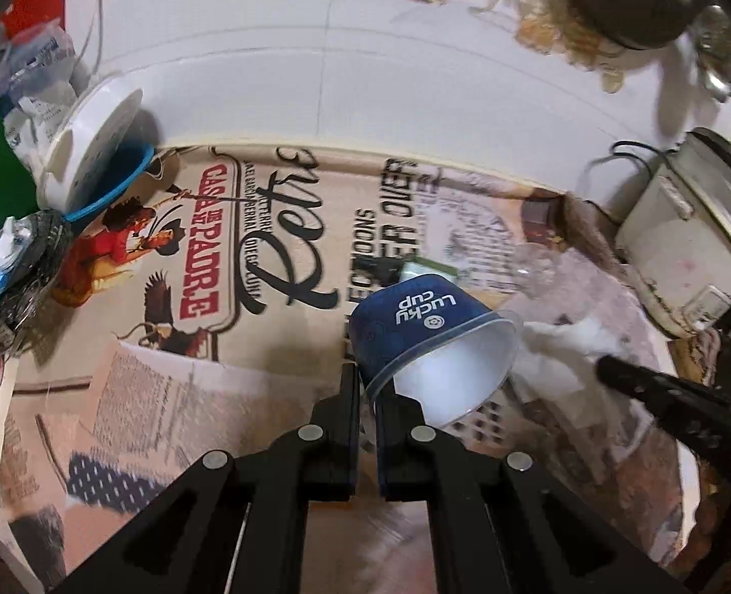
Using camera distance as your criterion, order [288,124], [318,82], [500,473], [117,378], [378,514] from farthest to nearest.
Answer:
[288,124]
[318,82]
[117,378]
[378,514]
[500,473]

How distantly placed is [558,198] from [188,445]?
0.520 meters

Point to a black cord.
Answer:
[637, 144]

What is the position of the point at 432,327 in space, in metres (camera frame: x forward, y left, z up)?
(0.102, -0.022, -0.010)

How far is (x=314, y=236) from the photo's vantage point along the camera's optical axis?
310 millimetres

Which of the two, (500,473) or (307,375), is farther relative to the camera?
(307,375)

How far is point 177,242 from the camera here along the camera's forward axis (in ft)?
0.922

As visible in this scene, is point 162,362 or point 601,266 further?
point 601,266

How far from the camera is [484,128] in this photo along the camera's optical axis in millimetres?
336

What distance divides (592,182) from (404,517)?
517 mm

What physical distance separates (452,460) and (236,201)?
34.9 centimetres

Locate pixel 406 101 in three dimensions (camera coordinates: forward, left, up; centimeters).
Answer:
(31.6, -4.8, 23.3)

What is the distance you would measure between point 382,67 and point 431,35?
0.229ft

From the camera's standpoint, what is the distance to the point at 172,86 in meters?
0.272

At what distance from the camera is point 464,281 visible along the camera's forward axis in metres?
0.301

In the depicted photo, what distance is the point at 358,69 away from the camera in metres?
0.283

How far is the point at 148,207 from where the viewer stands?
0.309 metres

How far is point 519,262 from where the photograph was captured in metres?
0.334
